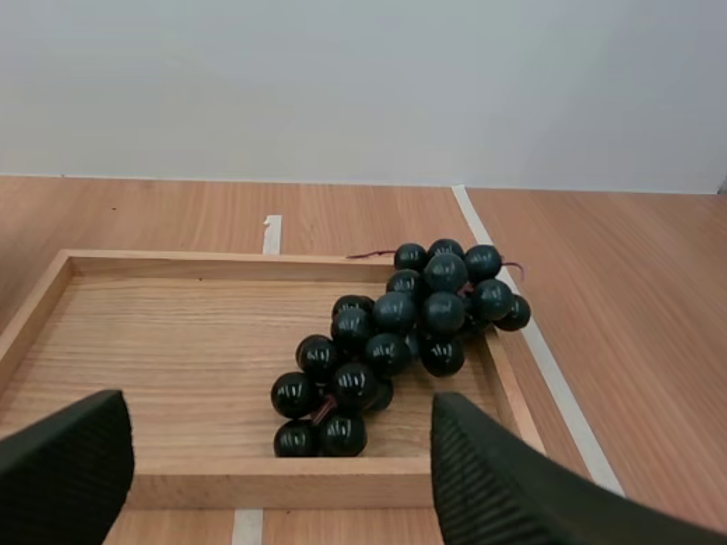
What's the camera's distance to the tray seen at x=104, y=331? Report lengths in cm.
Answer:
Maybe 30.0 cm.
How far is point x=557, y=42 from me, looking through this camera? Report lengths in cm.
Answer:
Roughly 43.6 cm.
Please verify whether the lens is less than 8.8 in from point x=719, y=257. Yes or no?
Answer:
No.
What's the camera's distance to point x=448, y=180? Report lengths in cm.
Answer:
Somewhere near 50.0 cm.
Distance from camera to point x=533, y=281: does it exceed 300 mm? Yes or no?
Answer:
Yes.
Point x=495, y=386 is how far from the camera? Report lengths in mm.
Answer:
The depth is 280 mm.
